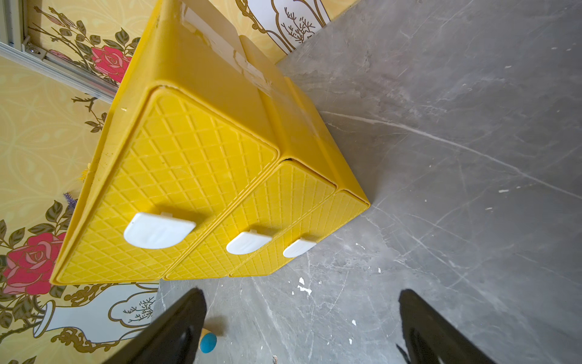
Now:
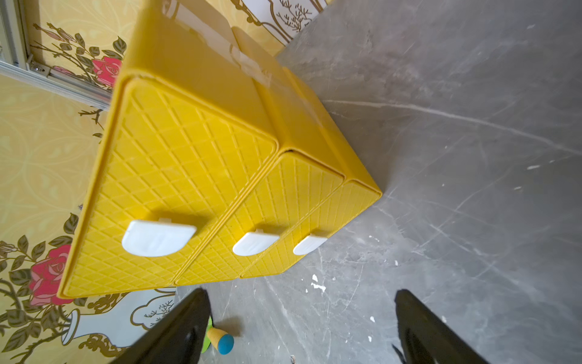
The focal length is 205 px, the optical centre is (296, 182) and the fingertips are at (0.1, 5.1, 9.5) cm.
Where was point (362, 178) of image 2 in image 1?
[353, 189]
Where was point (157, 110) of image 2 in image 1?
[176, 116]
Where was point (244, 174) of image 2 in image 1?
[246, 177]
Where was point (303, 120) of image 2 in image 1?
[302, 131]
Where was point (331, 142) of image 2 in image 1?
[326, 153]
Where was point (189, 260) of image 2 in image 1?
[183, 254]
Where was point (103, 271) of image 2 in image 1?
[99, 260]
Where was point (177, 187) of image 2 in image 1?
[183, 185]
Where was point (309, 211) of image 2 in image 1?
[301, 216]
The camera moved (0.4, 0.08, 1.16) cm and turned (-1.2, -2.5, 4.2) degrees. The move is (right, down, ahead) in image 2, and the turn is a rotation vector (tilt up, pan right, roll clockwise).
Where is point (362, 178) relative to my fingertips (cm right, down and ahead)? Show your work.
In image 1: (353, 189)
Lens distortion: small
Corrected for the turn = (353, 189) rotated by (1.2, 2.5, -4.2) degrees = (363, 180)
Disparity in y = 180 - 178 = 2 px, too small to triangulate
Estimated depth ≈ 19.8 cm
Right of the camera = (x - centre x) · depth / focal length = (362 - 296) · 19.8 / 205 = 6.4 cm
Down from the camera = (y - centre y) · depth / focal length = (178 - 182) · 19.8 / 205 = -0.4 cm
Offset = (right, down, depth) - fingertips = (6.4, -0.4, 19.8) - (0.1, 5.1, 9.5) = (6.3, -5.5, 10.3) cm
Between the fingers? no
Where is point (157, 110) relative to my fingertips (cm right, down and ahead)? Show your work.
In image 1: (176, 116)
Lens distortion: small
Corrected for the turn = (176, 116) rotated by (1.2, 2.5, -4.2) degrees = (182, 121)
Disparity in x = 182 - 157 = 25 px
Pixels from centre = 182 - 296 = -114 px
Depth = (focal length · move right - pixels from centre · move ahead) / disparity = (205 · 0.4 - (-114) · 1.16) / 25 = (82 - (-132.24)) / 25 = 214.24 / 25 = 8.6 cm
Right of the camera ≈ -5.8 cm
Down from the camera ≈ -2.8 cm
Offset = (right, down, depth) - fingertips = (-5.8, -2.8, 8.6) - (0.1, 5.1, 9.5) = (-5.9, -7.9, -0.9) cm
Between the fingers? no
